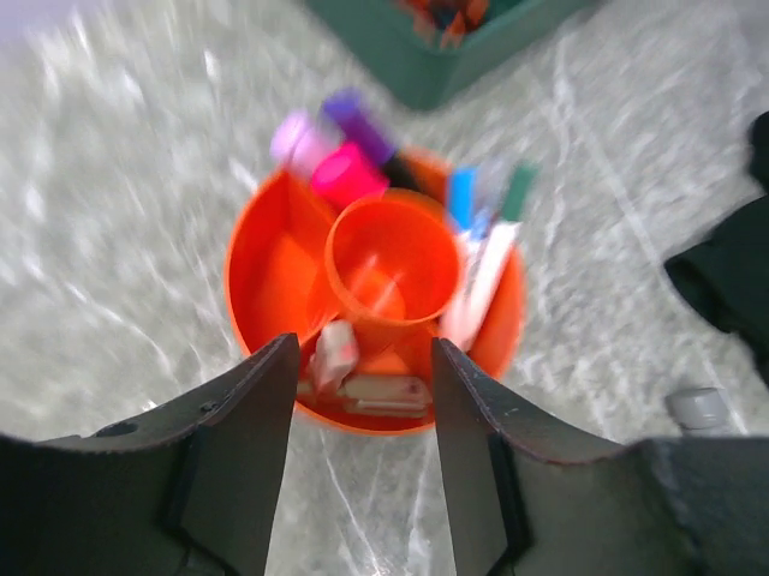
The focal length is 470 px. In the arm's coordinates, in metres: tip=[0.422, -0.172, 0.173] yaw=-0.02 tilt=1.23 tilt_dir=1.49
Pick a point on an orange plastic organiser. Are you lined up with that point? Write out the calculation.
Orange plastic organiser: pixel (377, 267)
Spot straight below the gripper: (344, 381)
Error right in the picture ≈ 0.016 m
Error up in the picture ≈ 0.063 m
Picture right, in the arm's axes = (cos(yaw), sin(yaw)) = (cos(-0.02), sin(-0.02)) = (1.000, -0.020)
Picture up, in the arm's axes = (-sin(yaw), cos(yaw)) = (0.020, 1.000)
Move = error right * picture right + error up * picture up = 0.016 * (1.000, -0.020) + 0.063 * (0.020, 1.000) = (0.017, 0.063) m
New position = tip + move = (0.422, -0.172) + (0.017, 0.063) = (0.439, -0.109) m
Length of the move = sqrt(0.017^2 + 0.063^2) = 0.065 m
Lined up (within 0.02 m)? 0.065 >= 0.02, so no
